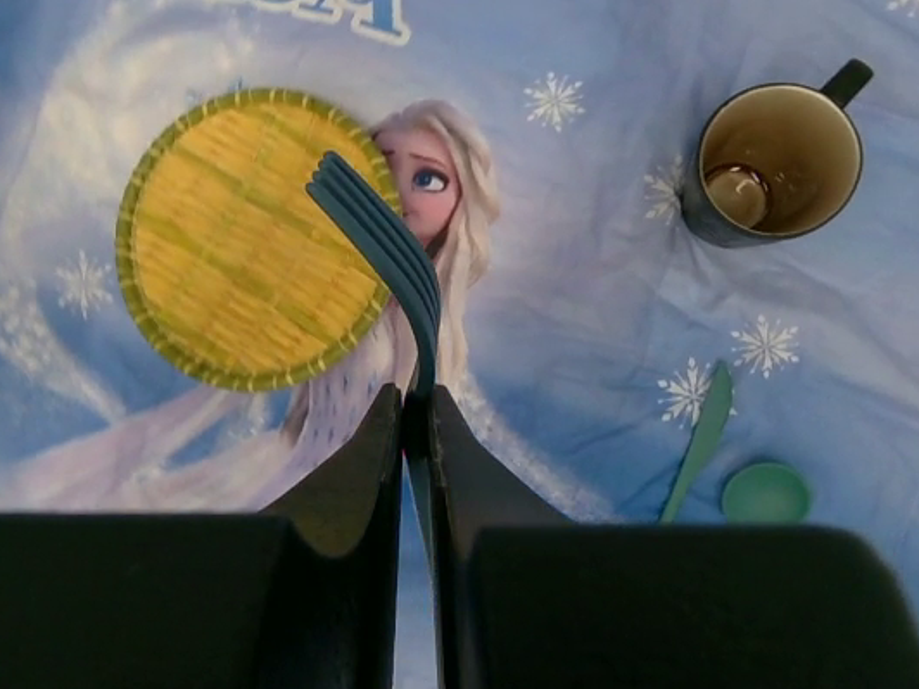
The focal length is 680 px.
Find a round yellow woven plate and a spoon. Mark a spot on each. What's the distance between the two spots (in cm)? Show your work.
Round yellow woven plate: pixel (244, 285), depth ~ 40.4 cm
Spoon: pixel (766, 493), depth ~ 34.8 cm
Difference in the image plane ~ 30.5 cm
Depth difference = 40.4 - 34.8 = 5.6 cm
Distance = sqrt(difference in the image plane**2 + depth difference**2) = sqrt(30.5**2 + 5.6**2) = 31.0 cm
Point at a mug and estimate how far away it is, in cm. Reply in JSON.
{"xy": [774, 173], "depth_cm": 34.6}
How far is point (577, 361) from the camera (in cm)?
36.9
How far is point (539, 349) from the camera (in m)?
0.373
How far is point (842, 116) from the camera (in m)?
0.289
